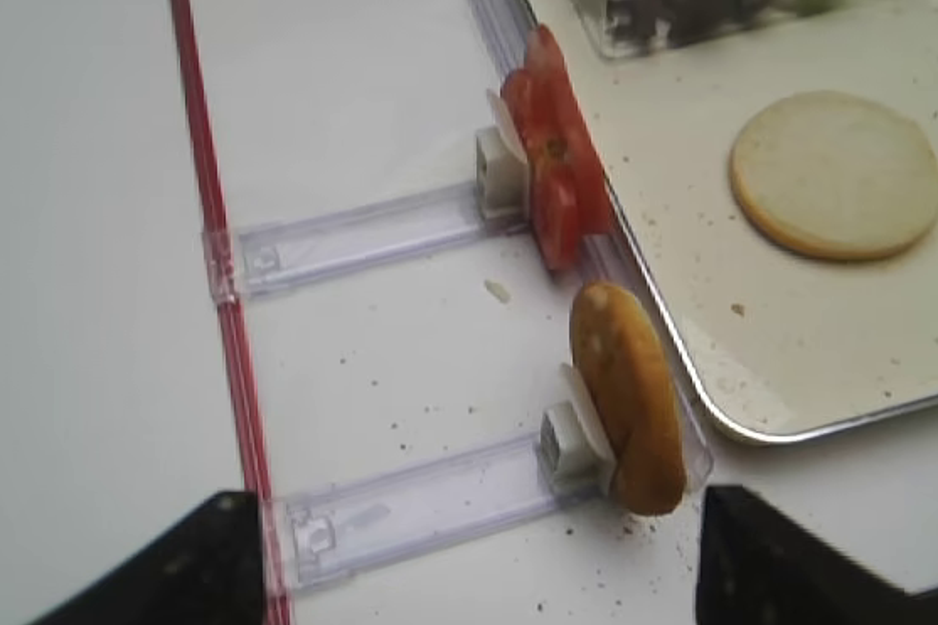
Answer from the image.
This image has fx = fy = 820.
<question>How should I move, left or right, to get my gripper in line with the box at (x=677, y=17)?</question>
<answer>right</answer>
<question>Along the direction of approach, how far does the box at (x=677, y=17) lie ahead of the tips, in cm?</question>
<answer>36.8 cm</answer>
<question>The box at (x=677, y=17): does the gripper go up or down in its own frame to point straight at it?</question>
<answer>up</answer>
